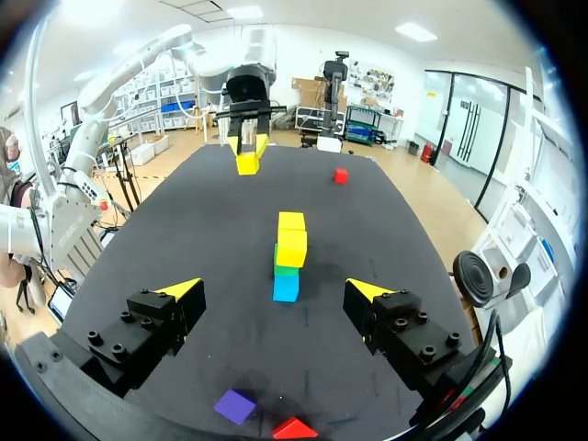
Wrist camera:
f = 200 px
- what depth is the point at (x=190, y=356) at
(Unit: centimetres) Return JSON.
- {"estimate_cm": 16.2}
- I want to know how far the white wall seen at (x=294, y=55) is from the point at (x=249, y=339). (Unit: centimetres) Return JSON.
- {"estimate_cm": 448.4}
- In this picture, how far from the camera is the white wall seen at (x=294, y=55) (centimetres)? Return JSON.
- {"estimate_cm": 304.8}
